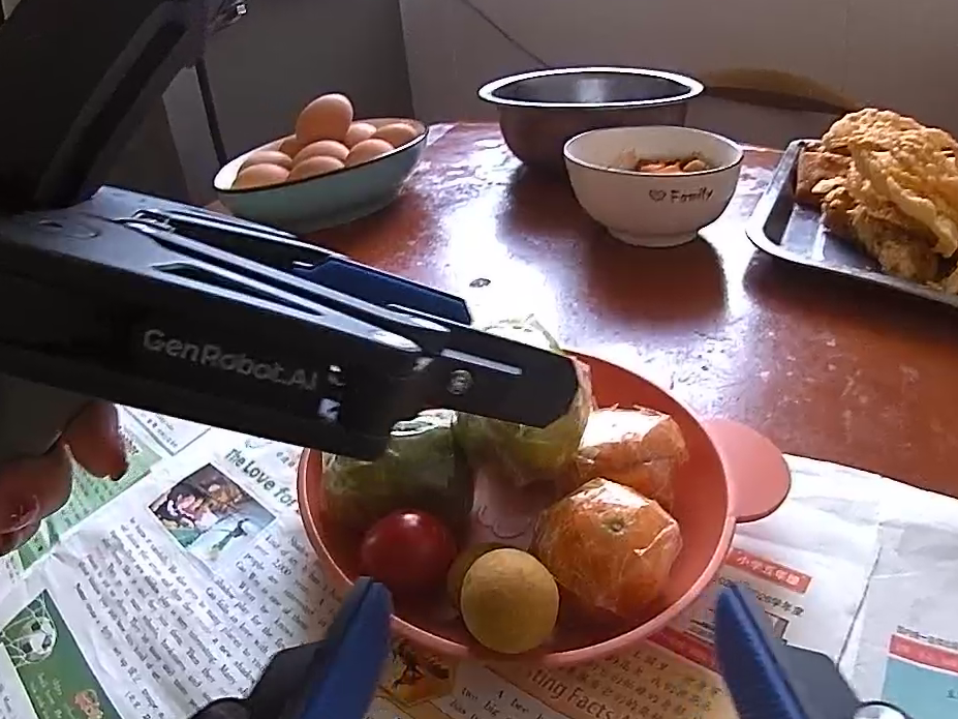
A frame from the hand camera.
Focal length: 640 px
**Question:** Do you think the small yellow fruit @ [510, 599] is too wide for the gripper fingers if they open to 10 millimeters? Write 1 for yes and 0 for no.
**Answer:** 1

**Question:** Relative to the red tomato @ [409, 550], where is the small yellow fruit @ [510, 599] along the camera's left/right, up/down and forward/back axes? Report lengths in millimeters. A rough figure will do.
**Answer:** Right: 31 millimeters, down: 7 millimeters, back: 26 millimeters

